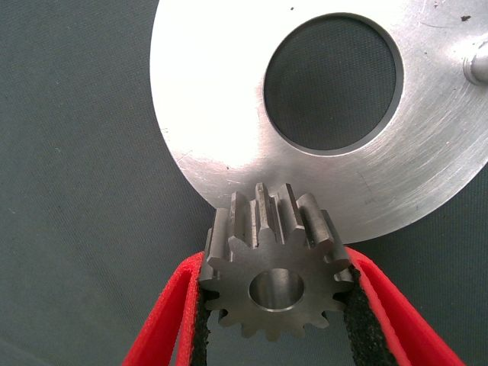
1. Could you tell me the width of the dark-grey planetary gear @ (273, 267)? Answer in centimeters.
3.9
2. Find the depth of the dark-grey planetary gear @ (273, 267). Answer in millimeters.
76
